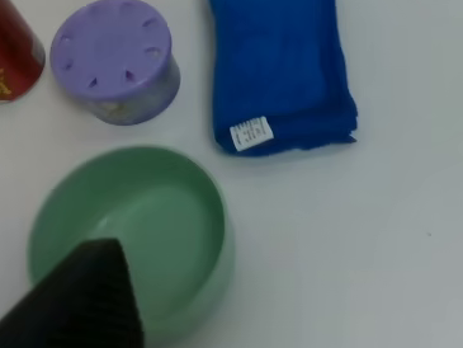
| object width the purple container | 7.4 centimetres. |
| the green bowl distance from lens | 49.3 centimetres. |
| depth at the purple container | 50.0 centimetres. |
